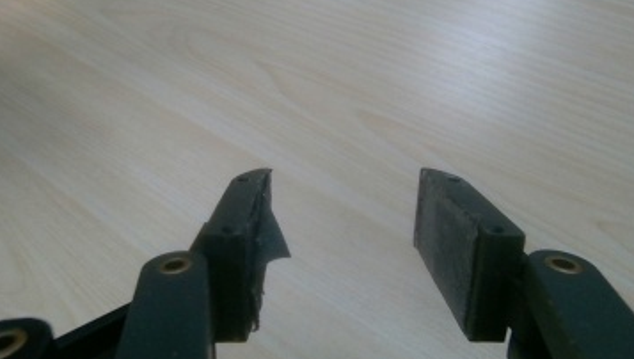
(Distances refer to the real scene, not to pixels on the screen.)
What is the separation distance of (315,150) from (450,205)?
13.6 cm

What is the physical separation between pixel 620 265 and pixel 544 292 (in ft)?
0.497

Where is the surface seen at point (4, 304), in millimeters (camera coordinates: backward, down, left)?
(-171, 57, 142)

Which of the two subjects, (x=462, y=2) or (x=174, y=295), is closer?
(x=174, y=295)

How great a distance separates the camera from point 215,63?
256mm

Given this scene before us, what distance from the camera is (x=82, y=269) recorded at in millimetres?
180

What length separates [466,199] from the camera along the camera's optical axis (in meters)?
0.083

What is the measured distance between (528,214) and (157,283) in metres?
0.181

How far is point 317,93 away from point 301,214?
0.279 ft

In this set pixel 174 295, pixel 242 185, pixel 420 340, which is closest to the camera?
pixel 174 295

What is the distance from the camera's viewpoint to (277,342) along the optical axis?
16.1 centimetres

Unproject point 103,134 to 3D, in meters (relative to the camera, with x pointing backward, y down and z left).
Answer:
(-0.225, -0.027, 0.127)

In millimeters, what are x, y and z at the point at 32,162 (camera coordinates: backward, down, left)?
(-216, -10, 164)

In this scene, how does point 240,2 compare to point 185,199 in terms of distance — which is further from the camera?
point 240,2

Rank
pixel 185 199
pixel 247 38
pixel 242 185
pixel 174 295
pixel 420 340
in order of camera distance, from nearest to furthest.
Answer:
pixel 174 295
pixel 242 185
pixel 420 340
pixel 185 199
pixel 247 38

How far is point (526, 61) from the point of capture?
0.251 meters

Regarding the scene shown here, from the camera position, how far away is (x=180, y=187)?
0.204 meters

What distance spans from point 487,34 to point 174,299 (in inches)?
10.88

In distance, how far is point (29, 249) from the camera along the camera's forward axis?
0.186 metres

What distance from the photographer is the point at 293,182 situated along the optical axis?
20.4cm

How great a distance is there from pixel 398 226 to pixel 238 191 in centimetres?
11.6

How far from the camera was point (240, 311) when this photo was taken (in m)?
0.075
